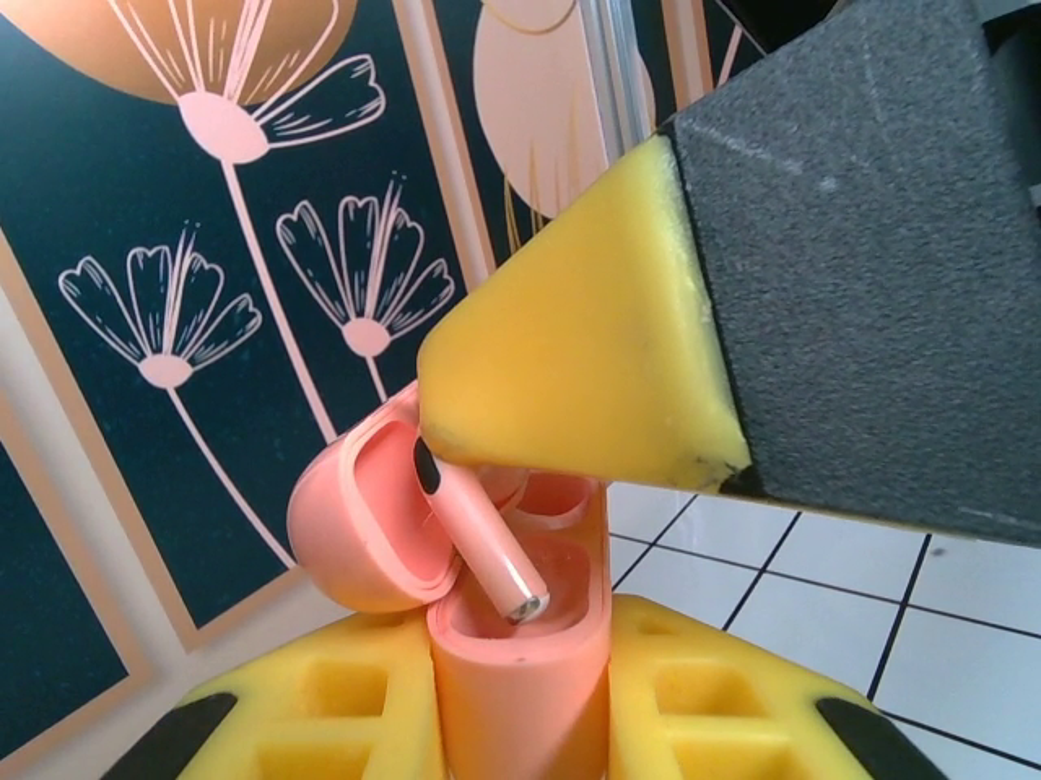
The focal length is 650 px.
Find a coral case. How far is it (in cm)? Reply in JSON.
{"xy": [518, 691], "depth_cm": 6.6}
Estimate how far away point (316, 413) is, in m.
0.473
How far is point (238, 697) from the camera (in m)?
0.063
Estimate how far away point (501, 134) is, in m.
0.598
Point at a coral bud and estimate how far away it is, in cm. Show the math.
Location: (480, 556)
Endpoints: (419, 439), (534, 618)
Span in the image = √((534 − 419)² + (618 − 439)²) = 213 px
Real span ≈ 2.5 cm
Depth = focal length × real span ÷ span in the image = 650 × 2.5 ÷ 213 = 7.6 cm
